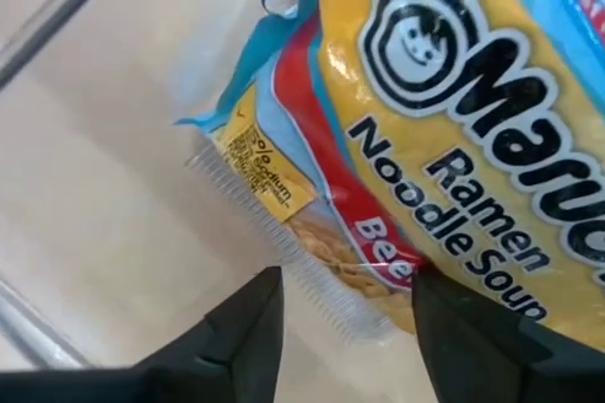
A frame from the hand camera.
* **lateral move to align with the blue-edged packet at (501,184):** Right 1.1 inches.
